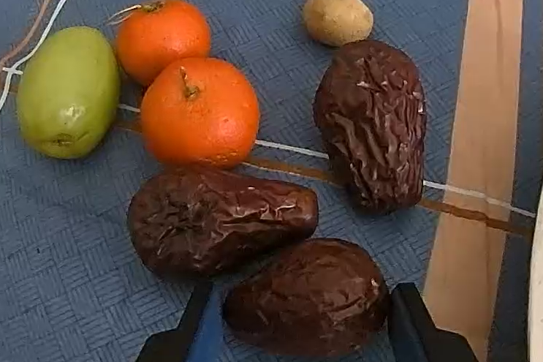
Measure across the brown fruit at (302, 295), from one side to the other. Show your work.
Real size ≈ 3.1 cm
Edges: (275, 258), (345, 353)
Size in the image = √((345 − 275)² + (353 − 258)²) = 118 px
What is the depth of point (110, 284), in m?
0.137
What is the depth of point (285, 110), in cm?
16.3
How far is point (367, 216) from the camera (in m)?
0.145
